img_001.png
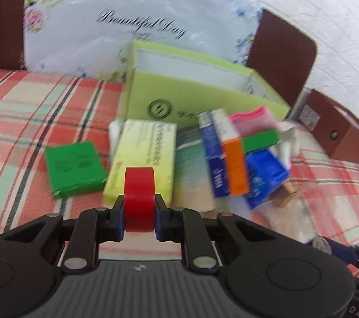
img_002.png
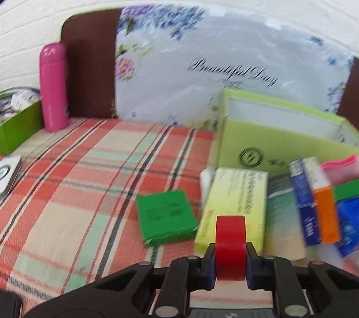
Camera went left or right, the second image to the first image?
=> Right
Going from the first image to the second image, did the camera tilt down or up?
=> Up
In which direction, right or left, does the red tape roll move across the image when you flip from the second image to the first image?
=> Left
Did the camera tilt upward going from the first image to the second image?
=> Yes
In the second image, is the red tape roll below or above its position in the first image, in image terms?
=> Below
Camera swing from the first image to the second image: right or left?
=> Left
